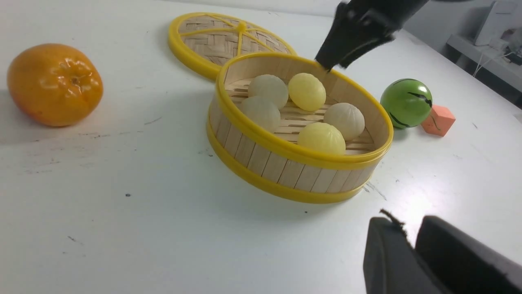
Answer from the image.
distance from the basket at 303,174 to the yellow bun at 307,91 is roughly 14.7 centimeters
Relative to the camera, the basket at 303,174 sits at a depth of 37.3 centimeters.
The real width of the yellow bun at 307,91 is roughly 5.6 centimeters.
